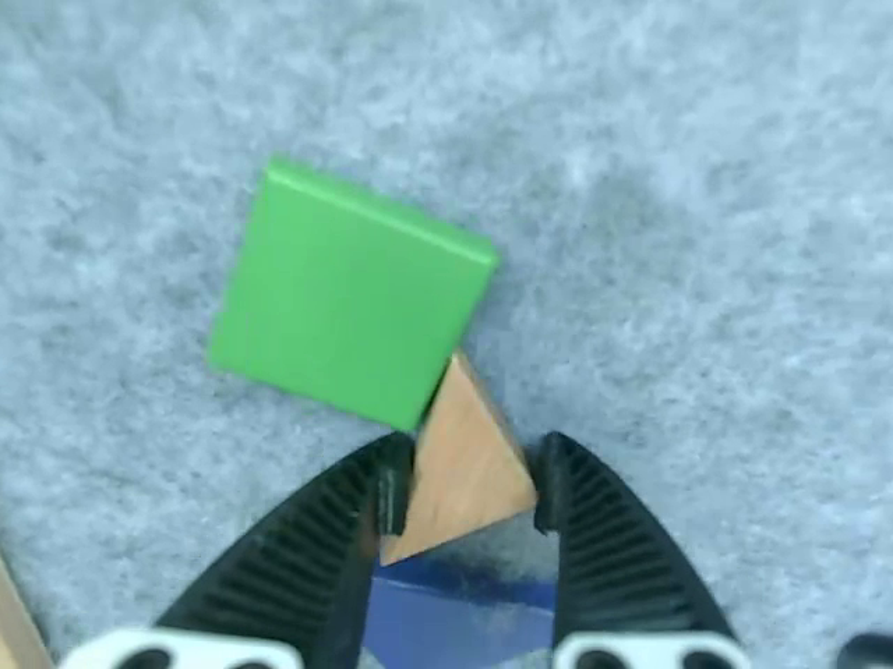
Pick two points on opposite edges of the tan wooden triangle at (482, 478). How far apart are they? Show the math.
Physical span ≈ 2.2 cm
Edges: (416, 456), (534, 496)
Span in pixels = √((534 - 416)² + (496 - 456)²) = 125 px
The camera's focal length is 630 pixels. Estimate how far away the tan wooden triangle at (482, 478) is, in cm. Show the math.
Distance from the camera = focal length · physical span / span in pixels = 630 · 2.2 / 125 = 11.1 cm
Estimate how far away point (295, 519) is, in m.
0.097
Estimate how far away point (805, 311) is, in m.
0.105
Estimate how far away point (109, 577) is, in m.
0.140
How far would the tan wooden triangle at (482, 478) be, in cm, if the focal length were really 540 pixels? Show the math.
Distance from the camera = focal length · physical span / span in pixels = 540 · 2.2 / 125 = 9.5 cm
